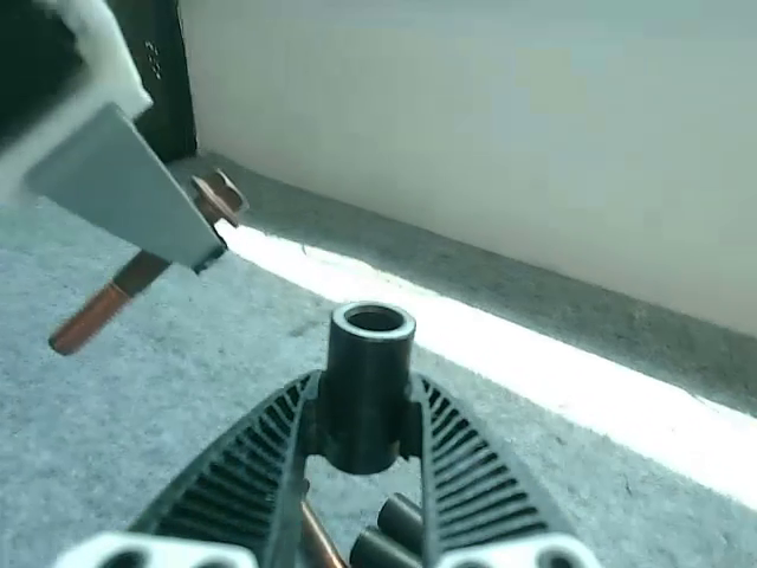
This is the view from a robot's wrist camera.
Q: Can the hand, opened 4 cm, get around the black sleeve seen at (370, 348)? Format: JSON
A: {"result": true}
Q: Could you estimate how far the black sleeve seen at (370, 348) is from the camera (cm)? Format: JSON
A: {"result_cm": 10.8}
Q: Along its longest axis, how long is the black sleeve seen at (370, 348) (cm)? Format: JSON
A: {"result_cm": 3.8}
